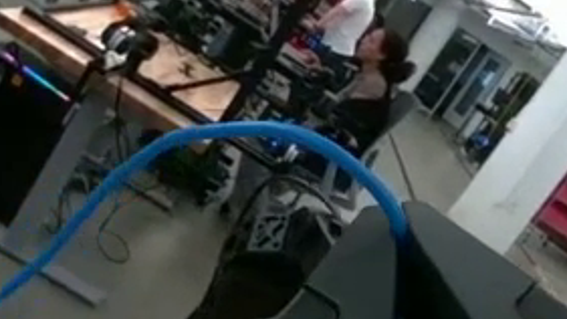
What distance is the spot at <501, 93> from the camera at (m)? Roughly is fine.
~5.1 m
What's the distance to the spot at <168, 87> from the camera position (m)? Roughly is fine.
~2.2 m
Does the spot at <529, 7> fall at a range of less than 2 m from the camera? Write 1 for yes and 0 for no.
0
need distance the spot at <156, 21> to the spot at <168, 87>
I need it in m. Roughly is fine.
~0.4 m
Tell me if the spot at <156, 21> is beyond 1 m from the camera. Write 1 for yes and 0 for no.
1
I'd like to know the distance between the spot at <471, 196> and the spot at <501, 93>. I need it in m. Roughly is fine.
~0.9 m
